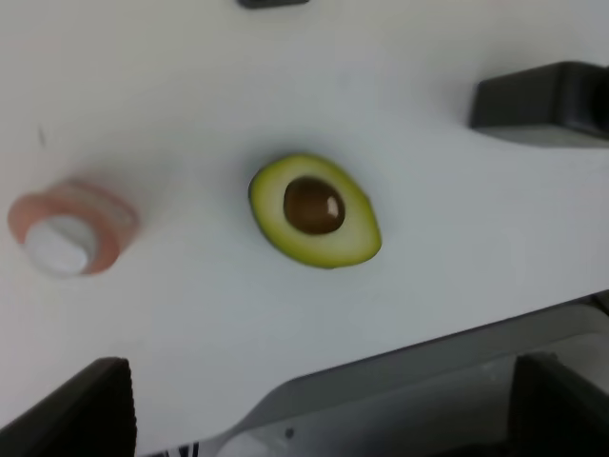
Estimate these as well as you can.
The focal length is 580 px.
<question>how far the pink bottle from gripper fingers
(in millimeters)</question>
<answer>206</answer>
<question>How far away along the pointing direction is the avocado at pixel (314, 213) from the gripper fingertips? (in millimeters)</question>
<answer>200</answer>
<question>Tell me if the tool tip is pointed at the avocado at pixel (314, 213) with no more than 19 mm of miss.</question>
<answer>No</answer>
